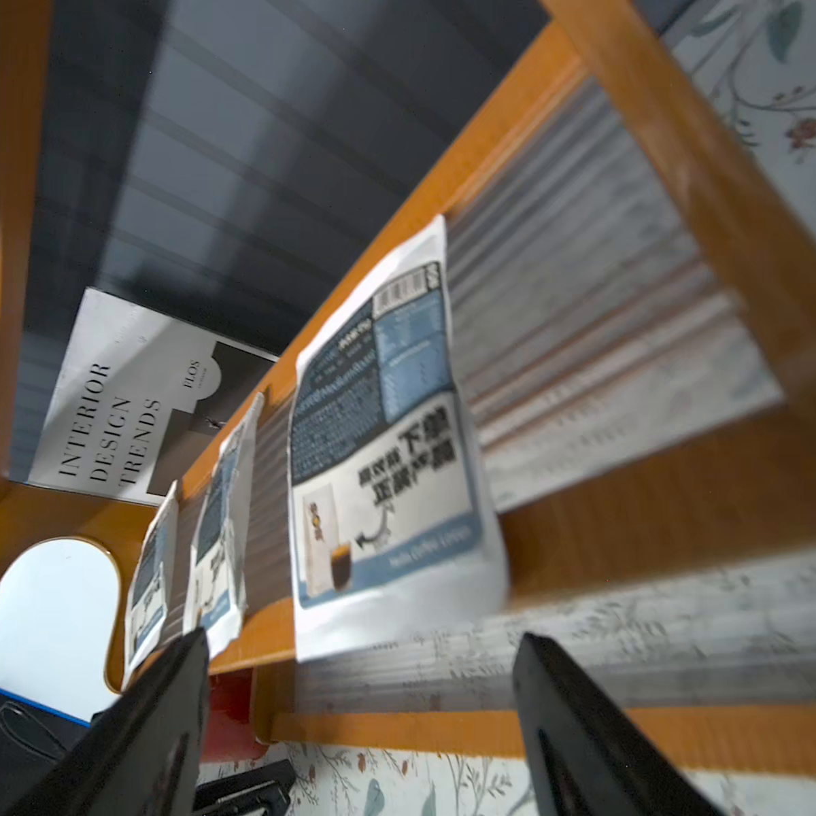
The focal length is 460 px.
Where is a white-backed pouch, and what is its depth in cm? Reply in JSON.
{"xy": [394, 531], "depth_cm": 13.4}
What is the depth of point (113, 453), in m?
0.418
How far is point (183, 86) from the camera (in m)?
0.329
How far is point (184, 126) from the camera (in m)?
0.349
